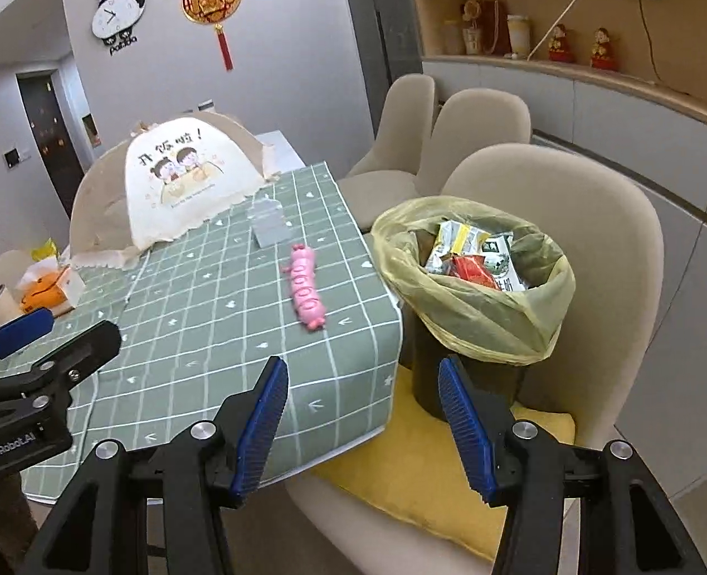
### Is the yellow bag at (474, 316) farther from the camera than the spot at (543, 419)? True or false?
False

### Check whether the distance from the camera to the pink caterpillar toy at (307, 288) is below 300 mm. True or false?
False

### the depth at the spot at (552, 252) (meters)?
0.408 m

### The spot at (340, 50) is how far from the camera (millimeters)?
1895 mm

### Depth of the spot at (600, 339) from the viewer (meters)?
0.392 m

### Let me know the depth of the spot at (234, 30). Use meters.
1.623 m

